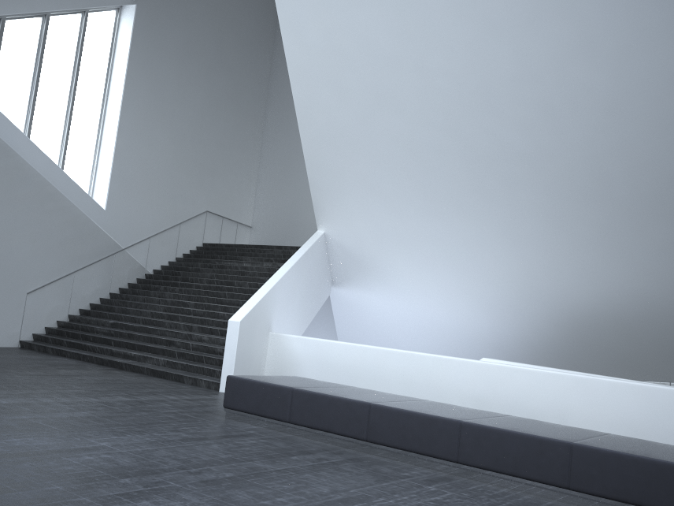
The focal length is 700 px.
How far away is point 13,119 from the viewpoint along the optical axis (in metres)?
16.3

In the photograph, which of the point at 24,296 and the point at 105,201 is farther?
the point at 105,201

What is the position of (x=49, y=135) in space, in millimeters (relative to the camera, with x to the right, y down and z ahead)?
(-7274, -2975, 17402)

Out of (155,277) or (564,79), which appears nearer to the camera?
(564,79)

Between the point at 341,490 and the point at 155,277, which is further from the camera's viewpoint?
the point at 155,277

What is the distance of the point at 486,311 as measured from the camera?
52.2ft

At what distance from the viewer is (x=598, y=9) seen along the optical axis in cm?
939

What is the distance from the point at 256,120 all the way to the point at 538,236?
15763 mm

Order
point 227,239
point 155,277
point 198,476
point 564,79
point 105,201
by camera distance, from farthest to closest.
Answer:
point 227,239 → point 155,277 → point 105,201 → point 564,79 → point 198,476

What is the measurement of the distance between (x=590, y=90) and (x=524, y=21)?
1.41 m

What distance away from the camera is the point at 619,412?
1008cm

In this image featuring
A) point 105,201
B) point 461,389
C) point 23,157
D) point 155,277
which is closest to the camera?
point 461,389

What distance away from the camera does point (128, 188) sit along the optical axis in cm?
1960

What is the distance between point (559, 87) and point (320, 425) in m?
6.19

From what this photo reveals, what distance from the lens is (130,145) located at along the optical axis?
768 inches

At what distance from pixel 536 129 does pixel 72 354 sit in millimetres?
10472

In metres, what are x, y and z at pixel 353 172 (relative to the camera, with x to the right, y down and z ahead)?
(0.37, -1.79, 15.44)

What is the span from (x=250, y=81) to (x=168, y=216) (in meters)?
7.11

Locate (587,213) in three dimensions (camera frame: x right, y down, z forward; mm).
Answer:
(4261, -678, 11989)

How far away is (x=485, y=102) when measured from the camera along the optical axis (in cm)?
1172

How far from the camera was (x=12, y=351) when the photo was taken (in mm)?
14929

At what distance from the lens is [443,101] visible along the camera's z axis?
12.3 m

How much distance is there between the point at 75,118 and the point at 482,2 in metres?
12.0
